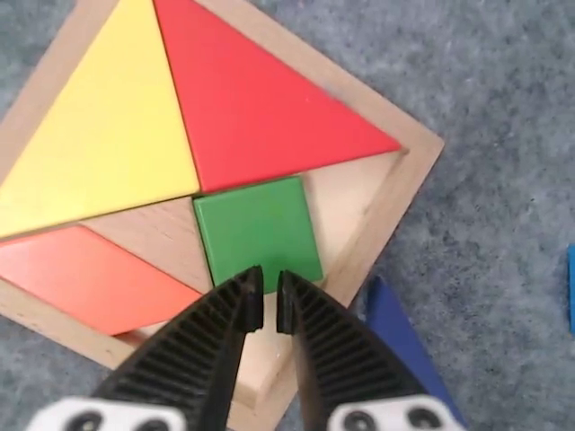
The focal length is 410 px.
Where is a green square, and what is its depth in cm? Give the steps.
Location: (259, 231)
Opposite edges: (205, 251), (312, 227)
Size in the image = sqrt((312 - 205)**2 + (251 - 227)**2) = 110 px
Real size ~ 3.5 cm
Distance = focal length * real size / size in the image = 410 * 3.5 / 110 = 13.0 cm
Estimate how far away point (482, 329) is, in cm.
15.8
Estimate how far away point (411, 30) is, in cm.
14.6
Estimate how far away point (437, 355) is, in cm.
15.5
